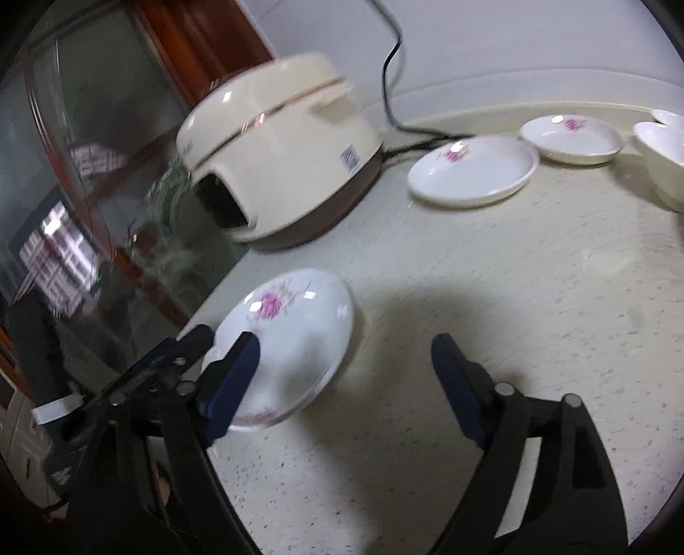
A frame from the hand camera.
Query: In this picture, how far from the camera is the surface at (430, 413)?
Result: 5 in
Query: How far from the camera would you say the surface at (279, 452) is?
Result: 6 in
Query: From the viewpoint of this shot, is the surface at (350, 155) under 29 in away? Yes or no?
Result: yes
